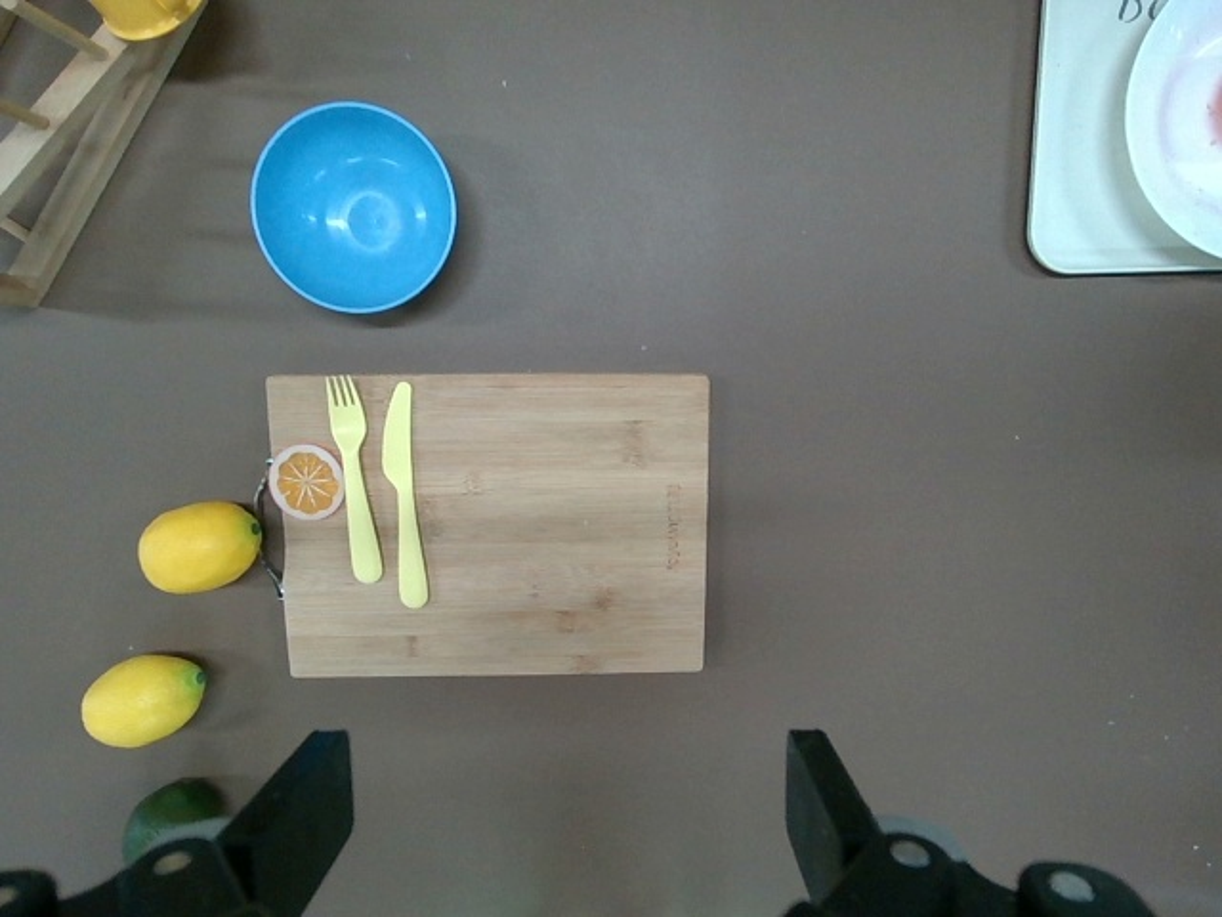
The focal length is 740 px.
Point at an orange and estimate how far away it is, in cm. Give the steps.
Position in the image: (302, 478)
Endpoints: (306, 444), (306, 518)
Span in pixels = 518 − 444 = 74 px
Real span ≈ 5.6 cm
Distance from the camera = focal length × real span / span in pixels = 740 × 5.6 / 74 = 56.0 cm
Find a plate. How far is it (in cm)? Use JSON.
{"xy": [1173, 104], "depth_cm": 55.0}
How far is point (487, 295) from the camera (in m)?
0.553
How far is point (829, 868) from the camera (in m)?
0.116
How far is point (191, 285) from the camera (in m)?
0.543
